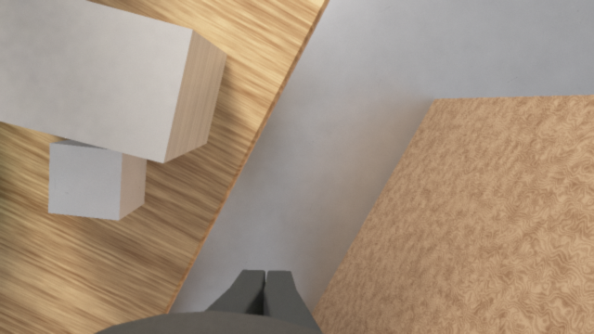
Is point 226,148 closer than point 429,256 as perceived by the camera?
Yes

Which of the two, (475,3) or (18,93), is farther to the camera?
(475,3)

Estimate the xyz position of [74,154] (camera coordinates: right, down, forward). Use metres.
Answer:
(-0.124, -0.007, 0.234)

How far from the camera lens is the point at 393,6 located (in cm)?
91.0

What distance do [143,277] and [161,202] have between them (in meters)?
0.055

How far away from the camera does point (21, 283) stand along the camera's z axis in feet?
0.943

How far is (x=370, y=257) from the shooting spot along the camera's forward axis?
82.5 cm

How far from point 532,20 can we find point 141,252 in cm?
96.0

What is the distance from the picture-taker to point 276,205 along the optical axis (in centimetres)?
97.6

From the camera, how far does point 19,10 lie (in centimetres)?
17.4

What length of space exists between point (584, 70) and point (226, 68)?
0.965 m

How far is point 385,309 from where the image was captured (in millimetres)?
650

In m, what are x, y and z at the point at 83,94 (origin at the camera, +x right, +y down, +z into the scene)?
(-0.092, -0.031, 0.179)

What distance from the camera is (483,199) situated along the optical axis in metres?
0.542

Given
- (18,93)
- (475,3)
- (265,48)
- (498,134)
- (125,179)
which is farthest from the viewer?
(475,3)

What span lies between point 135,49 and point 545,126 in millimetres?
478

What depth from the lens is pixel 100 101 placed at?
18.0cm

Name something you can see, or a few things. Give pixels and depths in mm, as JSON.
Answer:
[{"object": "block", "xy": [107, 77], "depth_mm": 178}]
